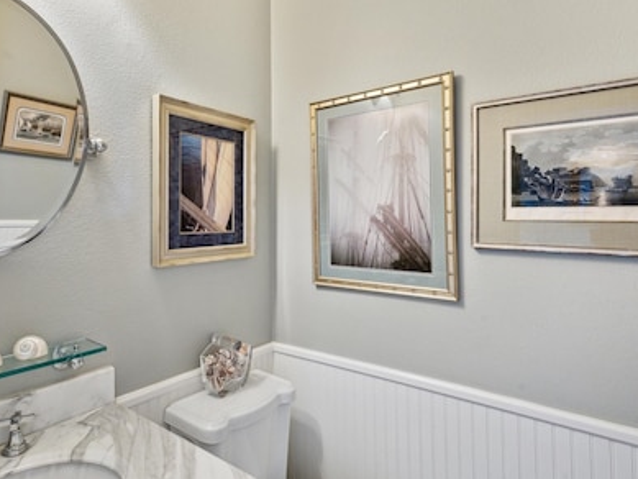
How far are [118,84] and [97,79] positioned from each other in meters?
0.06

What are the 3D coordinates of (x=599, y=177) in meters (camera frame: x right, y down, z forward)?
(0.69, -0.16, 1.14)

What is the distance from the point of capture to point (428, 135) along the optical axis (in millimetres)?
1326

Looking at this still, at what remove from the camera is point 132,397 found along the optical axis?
3.76 feet

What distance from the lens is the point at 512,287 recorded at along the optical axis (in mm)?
1265

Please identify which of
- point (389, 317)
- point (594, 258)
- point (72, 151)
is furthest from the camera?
point (389, 317)

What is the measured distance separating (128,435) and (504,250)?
1.09m

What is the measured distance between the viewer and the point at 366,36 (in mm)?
1422

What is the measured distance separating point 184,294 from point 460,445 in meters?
0.95

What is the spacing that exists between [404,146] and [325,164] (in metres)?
0.30

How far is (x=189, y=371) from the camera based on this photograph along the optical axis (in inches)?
52.3

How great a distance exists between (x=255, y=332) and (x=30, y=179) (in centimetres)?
99

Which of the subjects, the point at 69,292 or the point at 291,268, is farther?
the point at 291,268

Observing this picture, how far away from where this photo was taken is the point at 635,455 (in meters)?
1.16

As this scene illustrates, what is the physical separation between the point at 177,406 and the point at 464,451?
865 mm

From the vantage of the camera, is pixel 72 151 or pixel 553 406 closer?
pixel 72 151

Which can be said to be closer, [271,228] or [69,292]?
[69,292]

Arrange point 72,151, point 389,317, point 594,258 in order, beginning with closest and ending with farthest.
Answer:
point 72,151 < point 594,258 < point 389,317

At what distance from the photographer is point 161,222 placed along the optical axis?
1.19 meters

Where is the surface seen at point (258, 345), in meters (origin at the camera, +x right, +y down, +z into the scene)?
(-0.25, 0.41, 1.63)

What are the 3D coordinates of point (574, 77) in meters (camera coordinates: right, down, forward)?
(0.65, -0.43, 1.15)

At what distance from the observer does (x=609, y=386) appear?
1181 mm

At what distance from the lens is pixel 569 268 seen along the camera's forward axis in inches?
47.1
